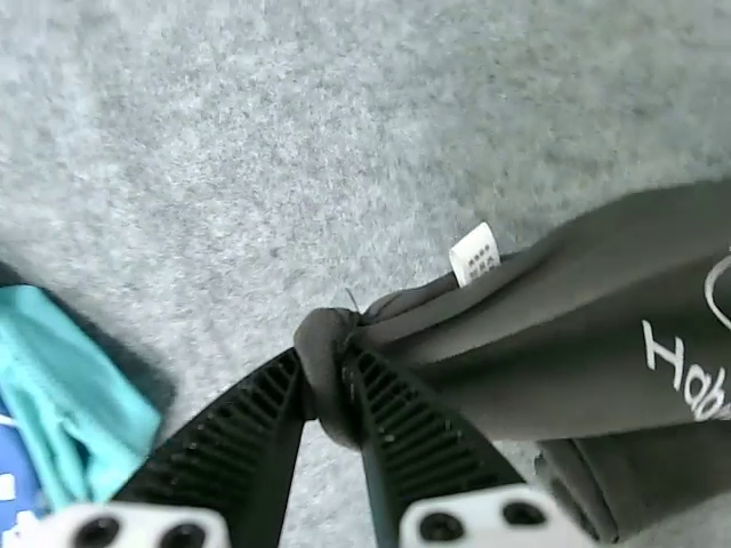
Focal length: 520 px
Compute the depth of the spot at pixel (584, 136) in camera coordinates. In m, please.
0.189
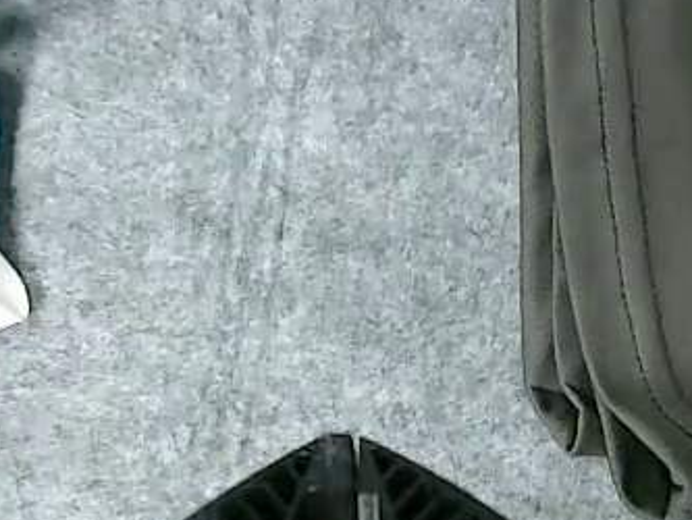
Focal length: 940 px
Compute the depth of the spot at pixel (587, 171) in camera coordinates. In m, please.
0.204
